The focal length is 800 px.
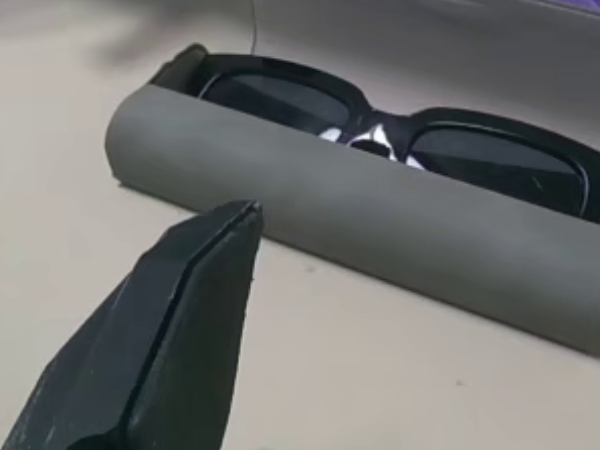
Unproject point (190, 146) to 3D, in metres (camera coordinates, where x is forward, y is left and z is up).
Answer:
(0.235, 0.031, 0.023)

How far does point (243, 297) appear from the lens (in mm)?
119

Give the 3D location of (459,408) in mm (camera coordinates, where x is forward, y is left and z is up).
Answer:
(189, -38, -43)

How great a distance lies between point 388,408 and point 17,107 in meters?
0.171

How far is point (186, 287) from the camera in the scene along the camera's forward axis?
0.101 meters

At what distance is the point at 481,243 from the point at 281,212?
5.8 centimetres

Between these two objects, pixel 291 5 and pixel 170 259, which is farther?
pixel 291 5

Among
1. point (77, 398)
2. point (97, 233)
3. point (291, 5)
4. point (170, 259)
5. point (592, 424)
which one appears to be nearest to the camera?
point (77, 398)

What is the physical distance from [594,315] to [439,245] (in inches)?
1.67

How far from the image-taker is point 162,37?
0.318 m

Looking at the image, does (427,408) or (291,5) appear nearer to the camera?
(427,408)

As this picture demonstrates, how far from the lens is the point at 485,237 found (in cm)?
20.0

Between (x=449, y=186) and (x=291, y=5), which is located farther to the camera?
(x=291, y=5)

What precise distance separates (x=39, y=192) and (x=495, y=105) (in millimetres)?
151

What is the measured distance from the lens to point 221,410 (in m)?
0.110

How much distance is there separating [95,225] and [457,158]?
0.347 ft

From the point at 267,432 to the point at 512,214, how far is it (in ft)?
0.263

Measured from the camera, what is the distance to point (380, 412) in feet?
0.618

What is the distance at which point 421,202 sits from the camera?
0.207 metres

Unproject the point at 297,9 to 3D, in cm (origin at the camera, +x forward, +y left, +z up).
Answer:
(28.0, 0.1, 7.7)

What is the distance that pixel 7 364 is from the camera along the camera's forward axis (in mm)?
200

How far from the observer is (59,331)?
20.8 centimetres

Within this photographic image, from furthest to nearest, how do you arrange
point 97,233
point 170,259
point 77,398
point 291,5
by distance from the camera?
point 291,5
point 97,233
point 170,259
point 77,398
